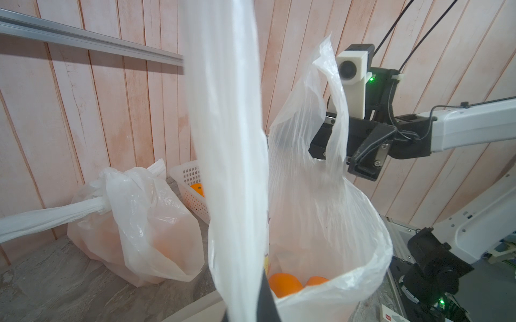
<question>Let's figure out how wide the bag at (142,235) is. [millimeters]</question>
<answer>229 millimeters</answer>
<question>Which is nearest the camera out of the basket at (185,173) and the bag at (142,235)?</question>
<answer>The bag</answer>
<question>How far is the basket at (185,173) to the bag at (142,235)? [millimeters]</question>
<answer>277 millimeters</answer>
